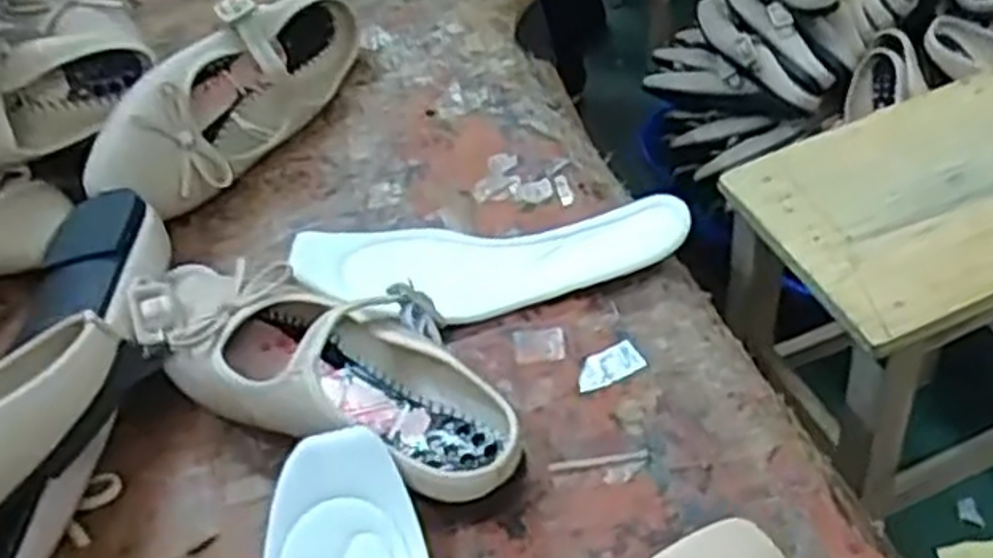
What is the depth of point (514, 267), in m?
0.560
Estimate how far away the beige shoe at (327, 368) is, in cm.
50.8
